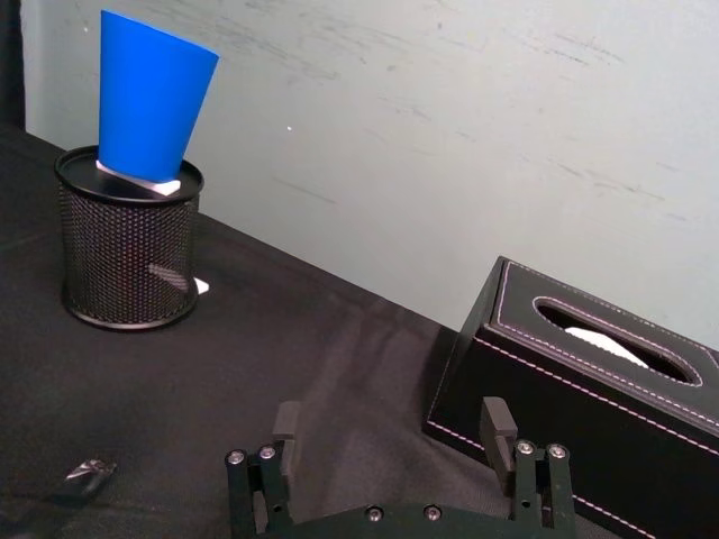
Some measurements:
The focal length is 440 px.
A string stretched from point [418, 481] to point [237, 266] would measure 0.238 m.
Between point [480, 81] and point [253, 125], the object deeper in the scene is point [253, 125].
Measured from the camera, point [200, 459] is 0.231 m away.
The scene depth at point [237, 266] is 0.399 m.
Between point [418, 481] and point [132, 493], the one that comes first in depth is point [132, 493].
The distance between the lens and point [679, 211] is 0.590 m.
Point [200, 459] and point [132, 493] sit about 0.035 m from each other.
